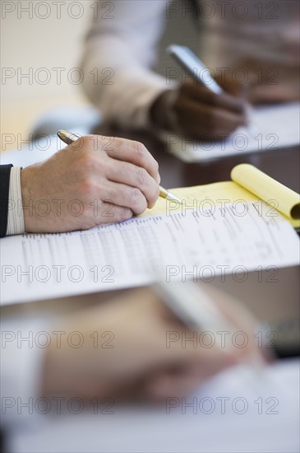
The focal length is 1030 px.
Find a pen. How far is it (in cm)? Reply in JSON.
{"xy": [74, 137], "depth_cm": 99.5}
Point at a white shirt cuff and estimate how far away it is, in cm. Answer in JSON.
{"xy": [15, 204], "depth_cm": 93.1}
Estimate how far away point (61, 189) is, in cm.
92.4
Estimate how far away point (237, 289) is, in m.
0.854
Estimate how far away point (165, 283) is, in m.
0.818
